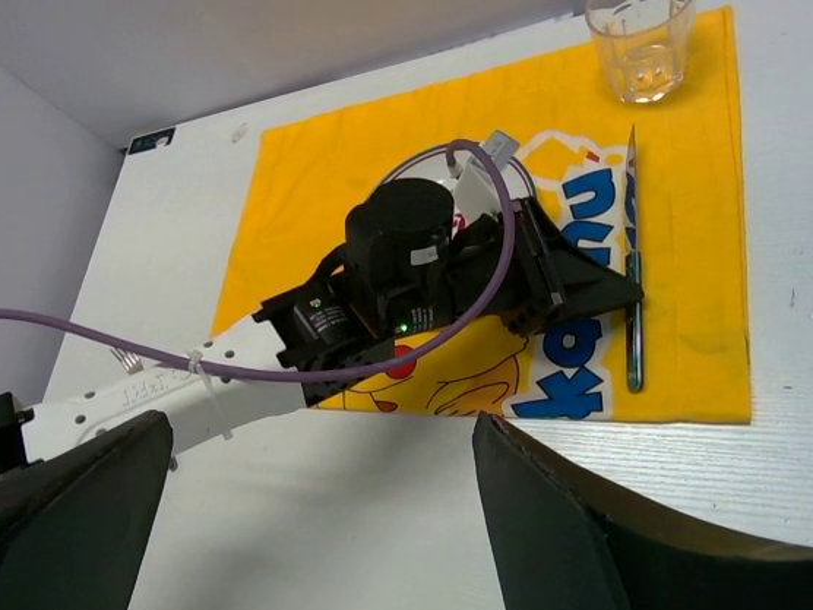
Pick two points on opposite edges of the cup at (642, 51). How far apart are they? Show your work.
Actual size ≈ 7.1 cm
Endpoints: (597, 51), (686, 51)
Size in pixels = 686 - 597 = 89 px
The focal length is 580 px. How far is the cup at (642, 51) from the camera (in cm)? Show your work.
Depth = focal length * actual size / size in pixels = 580 * 7.1 / 89 = 46.3 cm
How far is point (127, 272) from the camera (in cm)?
85.9
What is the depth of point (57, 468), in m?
0.101
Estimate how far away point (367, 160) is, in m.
0.678
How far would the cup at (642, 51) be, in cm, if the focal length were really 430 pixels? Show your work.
Depth = focal length * actual size / size in pixels = 430 * 7.1 / 89 = 34.3 cm
